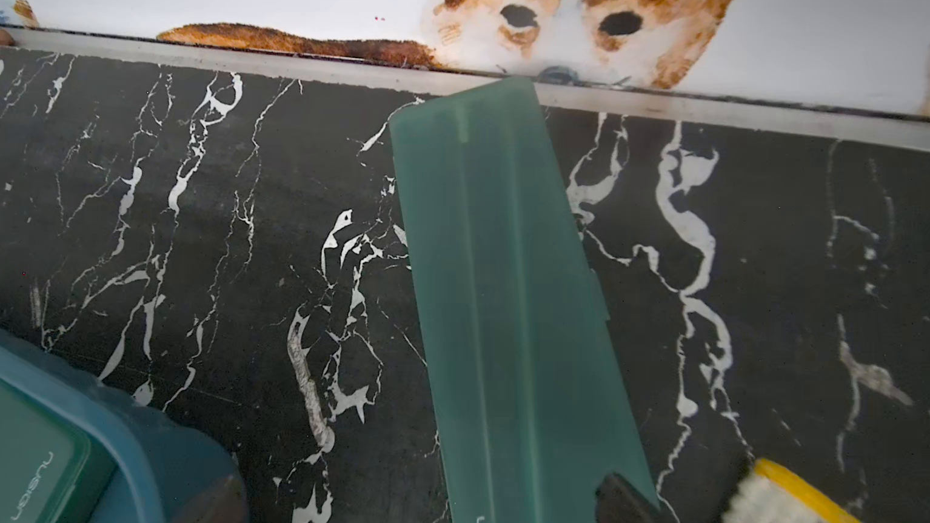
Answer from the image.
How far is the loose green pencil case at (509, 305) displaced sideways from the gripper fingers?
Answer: 0.034 metres to the right
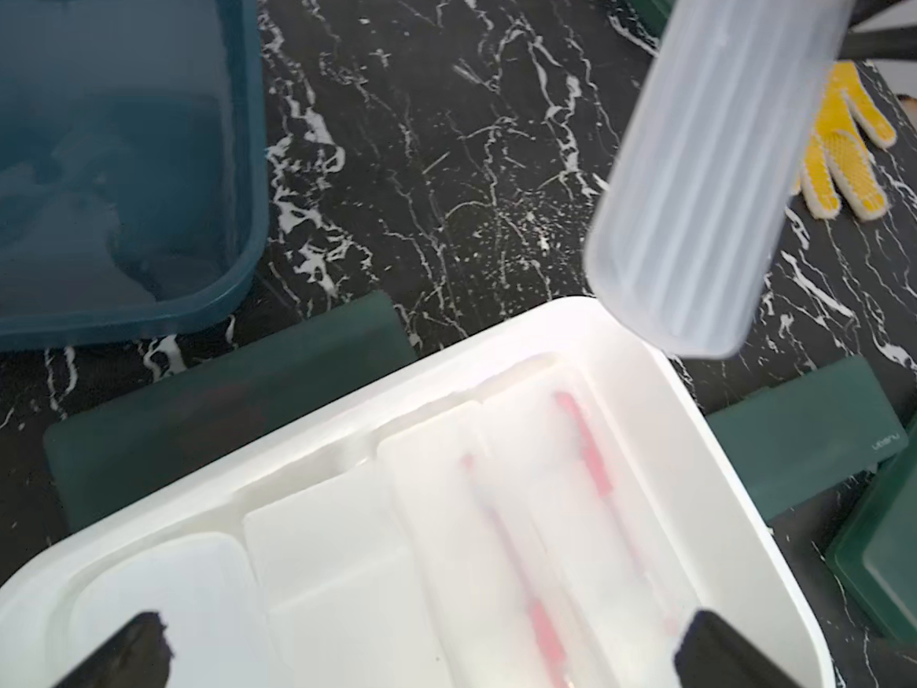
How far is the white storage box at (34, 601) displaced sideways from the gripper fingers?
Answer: 0.156 metres to the left
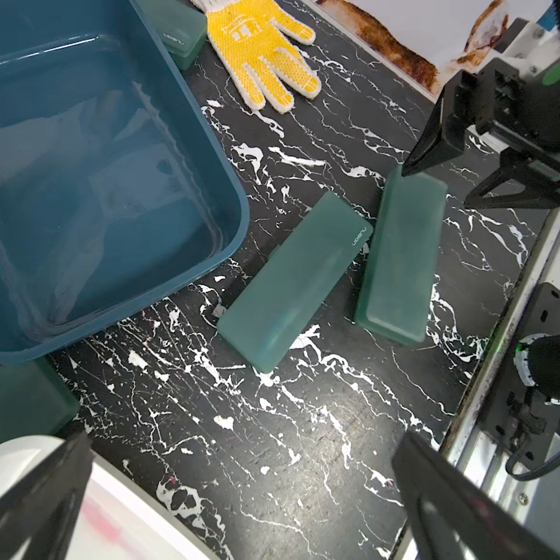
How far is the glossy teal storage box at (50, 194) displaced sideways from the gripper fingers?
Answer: 0.209 metres to the left
